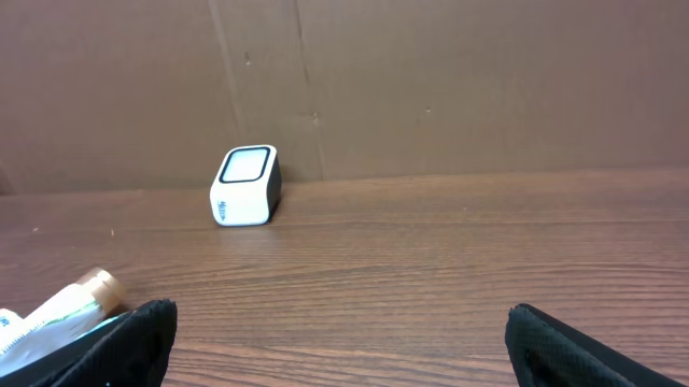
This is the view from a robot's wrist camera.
I'd like the distance from the camera to the gold cap. Use centimeters. No need to be exact. Answer in JSON. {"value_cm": 35}
How far do the fingertips need to slide left or right to match up with the gold cap (centimeters)? No need to be exact. Answer in JSON. Count left as positive. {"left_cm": 25}
